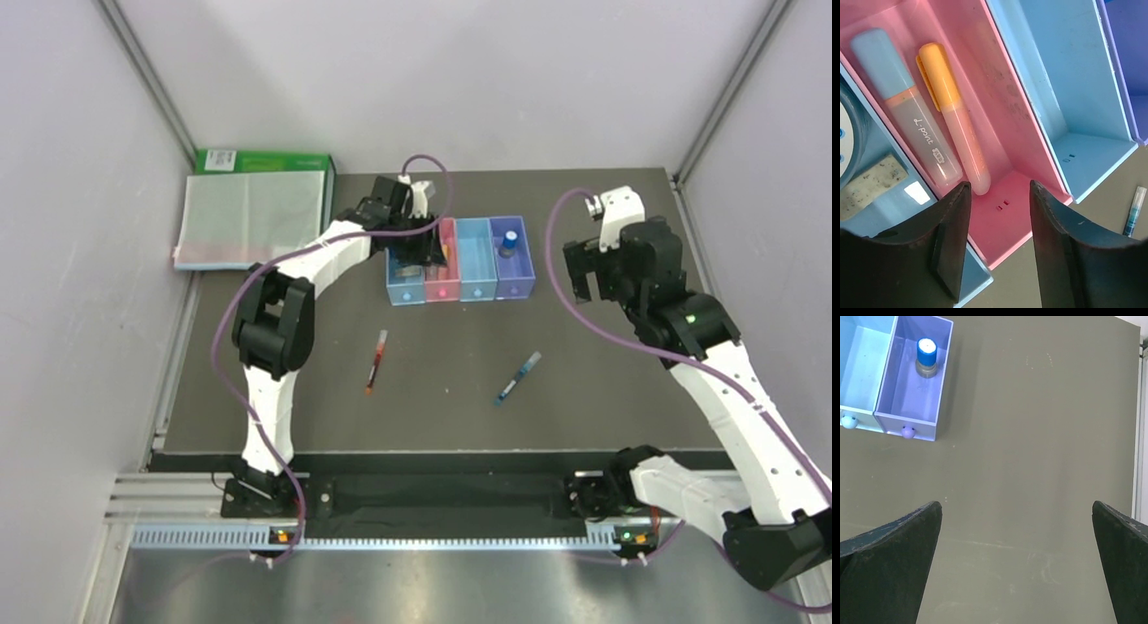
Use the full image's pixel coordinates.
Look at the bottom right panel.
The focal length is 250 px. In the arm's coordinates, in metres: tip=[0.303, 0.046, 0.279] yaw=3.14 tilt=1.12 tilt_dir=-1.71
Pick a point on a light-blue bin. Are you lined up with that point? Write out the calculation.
Light-blue bin: pixel (853, 374)
Where the gripper would land, going straight down: (971, 521)
Offset right in the image ≈ -0.189 m
Offset up in the image ≈ 0.217 m
Image right, in the arm's axes = (cos(yaw), sin(yaw)) = (cos(3.14), sin(3.14)) = (-1.000, 0.002)
Image up, in the arm's axes = (-sin(yaw), cos(yaw)) = (-0.002, -1.000)
Move = offset right × image right + offset up × image up = -0.189 × (-1.000, 0.002) + 0.217 × (-0.002, -1.000) = (0.189, -0.217) m
Goal = tip + move = (0.303, 0.046) + (0.189, -0.217) = (0.492, -0.171) m
Length of the move = √(0.189² + (-0.217)²) = 0.288 m
Lined up (within 0.02 m)? 0.288 ≥ 0.02, so no
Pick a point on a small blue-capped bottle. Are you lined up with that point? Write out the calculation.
Small blue-capped bottle: pixel (926, 356)
Where the gripper would land, going straight down: (971, 521)
Offset right in the image ≈ -0.082 m
Offset up in the image ≈ 0.229 m
Image right, in the arm's axes = (cos(yaw), sin(yaw)) = (cos(3.14), sin(3.14)) = (-1.000, 0.002)
Image up, in the arm's axes = (-sin(yaw), cos(yaw)) = (-0.002, -1.000)
Move = offset right × image right + offset up × image up = -0.082 × (-1.000, 0.002) + 0.229 × (-0.002, -1.000) = (0.082, -0.229) m
Goal = tip + move = (0.303, 0.046) + (0.082, -0.229) = (0.385, -0.183) m
Length of the move = √(0.082² + (-0.229)²) = 0.243 m
Lined up (within 0.02 m)? 0.243 ≥ 0.02, so no
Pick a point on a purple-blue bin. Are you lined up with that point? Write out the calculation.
Purple-blue bin: pixel (901, 396)
Where the gripper would land, going straight down: (971, 521)
Offset right in the image ≈ -0.119 m
Offset up in the image ≈ 0.191 m
Image right, in the arm's axes = (cos(yaw), sin(yaw)) = (cos(3.14), sin(3.14)) = (-1.000, 0.002)
Image up, in the arm's axes = (-sin(yaw), cos(yaw)) = (-0.002, -1.000)
Move = offset right × image right + offset up × image up = -0.119 × (-1.000, 0.002) + 0.191 × (-0.002, -1.000) = (0.119, -0.191) m
Goal = tip + move = (0.303, 0.046) + (0.119, -0.191) = (0.422, -0.145) m
Length of the move = √(0.119² + (-0.191)²) = 0.225 m
Lined up (within 0.02 m)? 0.225 ≥ 0.02, so no
